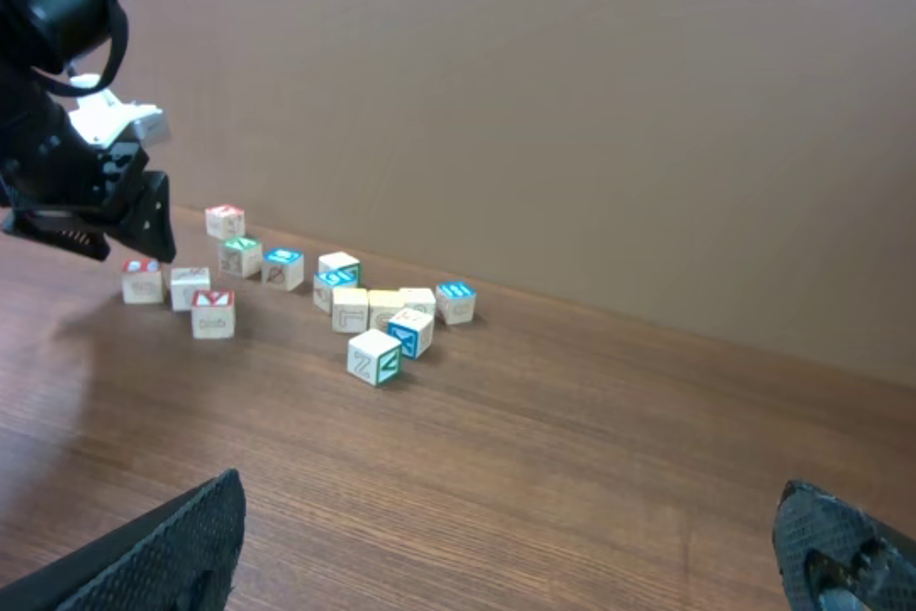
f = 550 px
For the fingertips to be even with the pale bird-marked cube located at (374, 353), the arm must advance 29 cm.
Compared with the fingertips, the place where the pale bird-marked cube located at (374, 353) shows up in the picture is higher.
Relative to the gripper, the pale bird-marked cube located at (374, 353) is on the left.
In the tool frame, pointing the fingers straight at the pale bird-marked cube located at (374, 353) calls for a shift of 11 cm left and 14 cm down.
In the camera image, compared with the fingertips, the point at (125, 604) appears lower.
